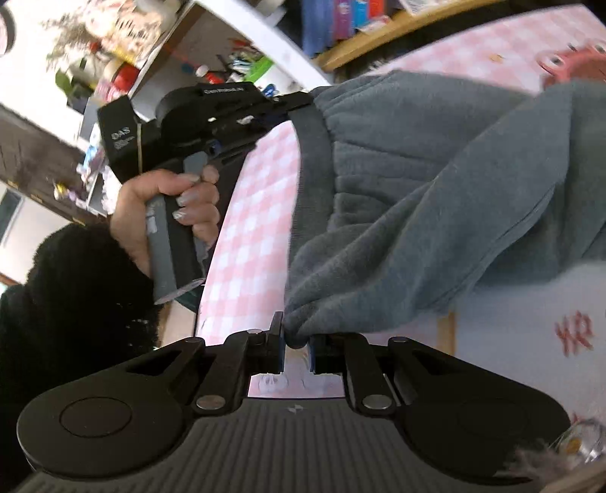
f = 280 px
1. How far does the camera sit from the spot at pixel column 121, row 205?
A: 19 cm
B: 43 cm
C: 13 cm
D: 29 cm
A
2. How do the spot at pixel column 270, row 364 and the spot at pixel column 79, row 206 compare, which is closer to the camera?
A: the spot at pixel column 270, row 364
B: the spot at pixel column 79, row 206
A
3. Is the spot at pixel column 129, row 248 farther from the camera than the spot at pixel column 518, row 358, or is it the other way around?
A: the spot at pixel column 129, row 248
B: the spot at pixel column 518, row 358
A
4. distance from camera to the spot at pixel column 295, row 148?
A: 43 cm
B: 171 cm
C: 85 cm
A
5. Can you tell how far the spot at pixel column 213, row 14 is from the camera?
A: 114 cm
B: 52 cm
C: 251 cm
B
